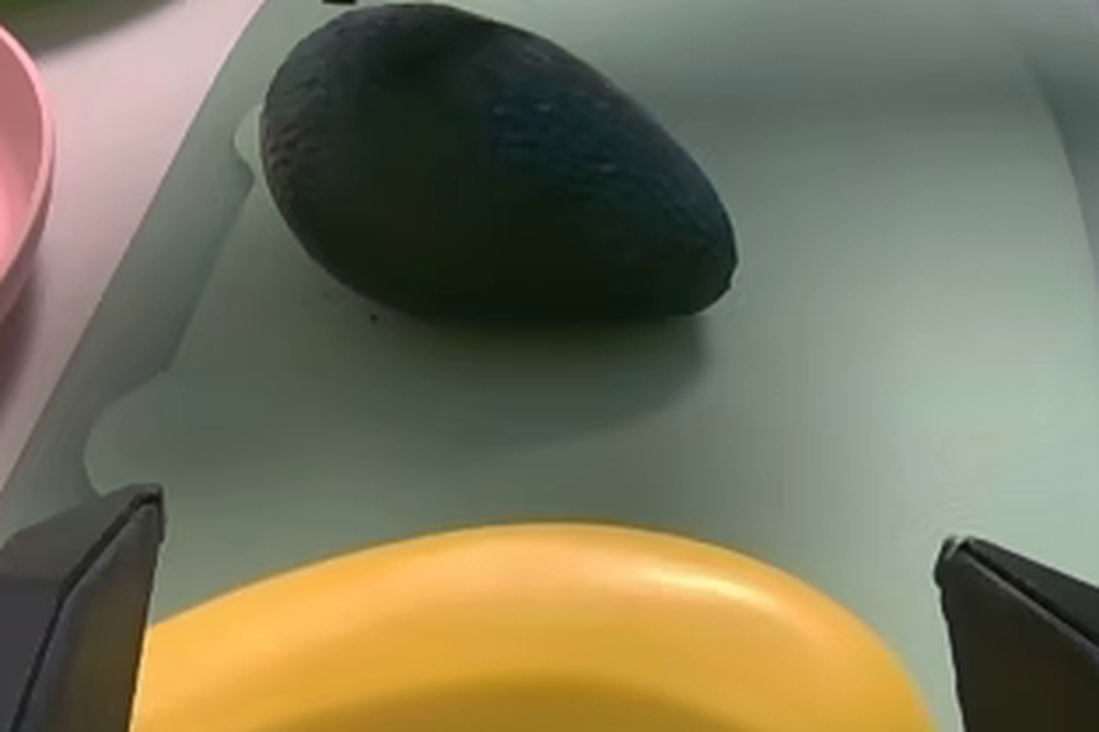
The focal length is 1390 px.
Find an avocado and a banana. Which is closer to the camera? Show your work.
Avocado: pixel (463, 169), depth ≈ 25.4 cm
Banana: pixel (684, 660), depth ≈ 19.6 cm
Comparison: 19.6 < 25.4
Closer: banana
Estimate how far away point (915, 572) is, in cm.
23.5
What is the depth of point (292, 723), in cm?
19.7
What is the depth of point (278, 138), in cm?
26.4
